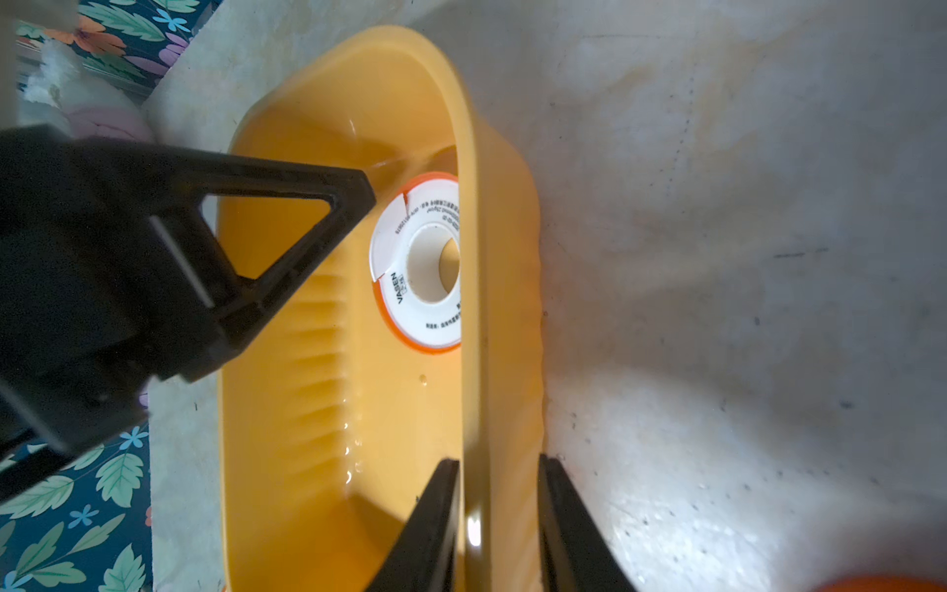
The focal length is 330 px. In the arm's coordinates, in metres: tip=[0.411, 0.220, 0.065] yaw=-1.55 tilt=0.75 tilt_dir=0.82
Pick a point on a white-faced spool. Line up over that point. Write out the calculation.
White-faced spool: pixel (412, 253)
Spot straight below the gripper: (556, 423)
Gap right in the image ≈ -0.054 m
Gap up in the image ≈ 0.067 m
Image right, in the arm's axes = (cos(yaw), sin(yaw)) = (cos(-1.55), sin(-1.55)) = (0.021, -1.000)
Image up, in the arm's axes = (-sin(yaw), cos(yaw)) = (1.000, 0.021)
Move = gap right * image right + gap up * image up = -0.054 * (0.021, -1.000) + 0.067 * (1.000, 0.021) = (0.066, 0.055) m
Target = tip + move = (0.411, 0.220) + (0.066, 0.055) = (0.477, 0.275) m
Length of the move = sqrt(0.066^2 + 0.055^2) = 0.086 m
Already lined up (within 0.02 m)? 0.086 >= 0.02, so no
